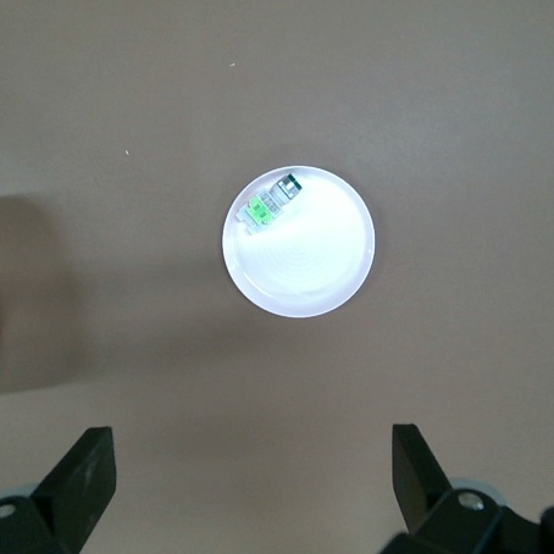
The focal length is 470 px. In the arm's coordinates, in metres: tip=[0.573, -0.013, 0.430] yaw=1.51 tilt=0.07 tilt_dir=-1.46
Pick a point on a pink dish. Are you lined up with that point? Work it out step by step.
Pink dish: pixel (312, 273)
Going straight down, the gripper lands at: (296, 267)
Offset right in the picture ~ 0.021 m
Offset up in the picture ~ -0.009 m
Picture right, in the arm's axes = (cos(yaw), sin(yaw)) = (cos(1.51), sin(1.51)) = (0.061, 0.998)
Picture up, in the arm's axes = (-sin(yaw), cos(yaw)) = (-0.998, 0.061)
Move = offset right * picture right + offset up * picture up = 0.021 * (0.061, 0.998) + (-0.009) * (-0.998, 0.061) = (0.010, 0.020) m
New position = tip + move = (0.573, -0.013) + (0.010, 0.020) = (0.583, 0.007) m
Length of the move = sqrt(0.010**2 + 0.020**2) = 0.022 m
Lined up (within 0.02 m)? 0.022 >= 0.02, so no
